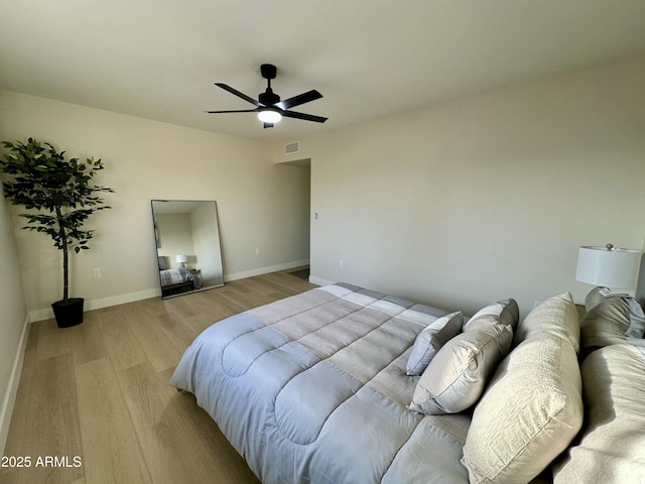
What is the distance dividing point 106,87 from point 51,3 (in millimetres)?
1166

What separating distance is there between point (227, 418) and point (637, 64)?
372 centimetres

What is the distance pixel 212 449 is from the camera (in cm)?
148

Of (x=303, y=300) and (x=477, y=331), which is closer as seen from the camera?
(x=477, y=331)

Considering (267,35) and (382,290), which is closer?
(267,35)

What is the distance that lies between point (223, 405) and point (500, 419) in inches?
52.8

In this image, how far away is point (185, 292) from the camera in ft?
12.6

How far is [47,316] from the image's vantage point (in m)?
2.97

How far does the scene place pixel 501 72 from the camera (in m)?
2.15

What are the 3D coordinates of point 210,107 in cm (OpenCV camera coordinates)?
(-132, -158, 297)

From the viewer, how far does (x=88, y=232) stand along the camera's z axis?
10.0 feet

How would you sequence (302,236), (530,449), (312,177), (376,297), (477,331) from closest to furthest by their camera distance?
(530,449), (477,331), (376,297), (312,177), (302,236)

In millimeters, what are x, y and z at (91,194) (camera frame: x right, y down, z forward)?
(-2871, -594, 3133)

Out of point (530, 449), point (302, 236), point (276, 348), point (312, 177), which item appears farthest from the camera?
point (302, 236)

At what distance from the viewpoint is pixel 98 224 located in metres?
3.23

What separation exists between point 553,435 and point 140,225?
4354 millimetres

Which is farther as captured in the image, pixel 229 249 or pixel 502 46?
pixel 229 249

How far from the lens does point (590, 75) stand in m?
2.05

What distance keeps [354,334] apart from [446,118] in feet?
8.37

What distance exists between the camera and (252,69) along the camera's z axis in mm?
2154

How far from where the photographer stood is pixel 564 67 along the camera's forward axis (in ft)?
6.77

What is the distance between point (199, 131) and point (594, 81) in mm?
4521

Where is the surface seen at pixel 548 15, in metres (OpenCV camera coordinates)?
(1.37, -1.37, 1.53)
